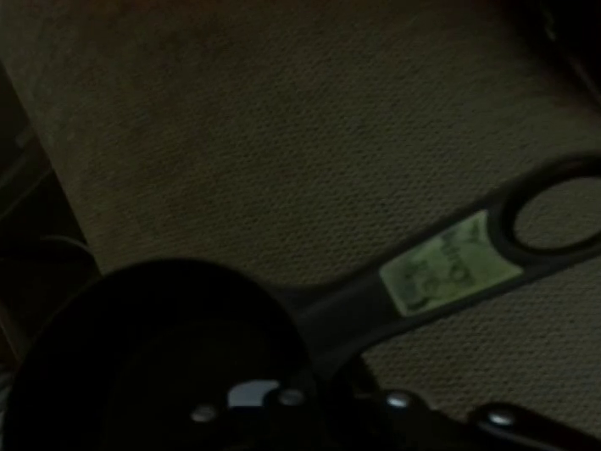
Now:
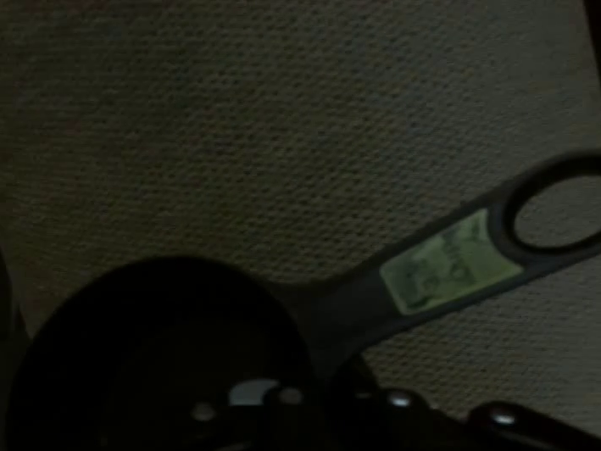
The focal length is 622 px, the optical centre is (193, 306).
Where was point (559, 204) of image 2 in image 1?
out of view
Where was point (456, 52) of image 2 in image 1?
[535, 321]
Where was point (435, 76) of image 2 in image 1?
[520, 344]
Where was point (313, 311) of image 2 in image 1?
moved
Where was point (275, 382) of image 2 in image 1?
on the gripper
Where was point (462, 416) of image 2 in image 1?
on the gripper
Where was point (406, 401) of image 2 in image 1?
on the gripper
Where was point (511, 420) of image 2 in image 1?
on the gripper
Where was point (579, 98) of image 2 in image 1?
out of view
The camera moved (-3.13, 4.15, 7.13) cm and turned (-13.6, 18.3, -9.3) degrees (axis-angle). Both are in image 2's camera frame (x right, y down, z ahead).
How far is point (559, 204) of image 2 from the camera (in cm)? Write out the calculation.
Same point in image 1: out of view, so can't triangulate
Depth ≈ 23.3 cm
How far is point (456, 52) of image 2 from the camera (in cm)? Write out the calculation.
Same point in image 1: (535, 321)
Lens distortion: small
Without the rotation = (535, 321) rotated by (13.6, -18.3, 9.3) degrees = (316, 212)
Disparity in y = 212 - 52 = 160 px
Pixels from centre = 212 - 306 = -94 px
Depth = (focal length × move down - pixels from centre × move ahead) / disparity = (622 × 4.15 - (-94) × 7.13) / 160 = (2581.3 - (-670.22)) / 160 = 3251.52 / 160 = 20.3 cm
